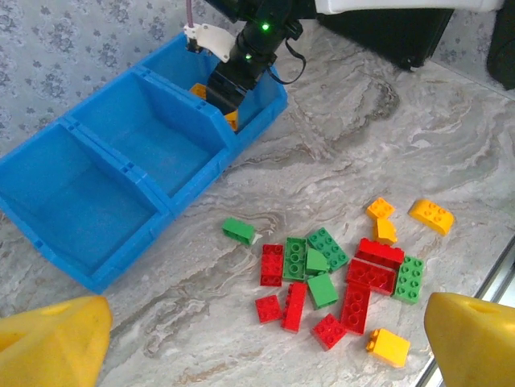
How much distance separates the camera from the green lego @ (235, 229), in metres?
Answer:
It's about 0.486 m away.
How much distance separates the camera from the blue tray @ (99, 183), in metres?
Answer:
It's about 0.572 m away.
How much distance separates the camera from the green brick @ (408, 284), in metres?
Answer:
It's about 0.446 m away.
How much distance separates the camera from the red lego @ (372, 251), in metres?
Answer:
It's about 0.459 m away.
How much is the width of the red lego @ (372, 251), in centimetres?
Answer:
Something like 3.2 cm.
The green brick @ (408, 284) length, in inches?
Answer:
Approximately 2.6 in.
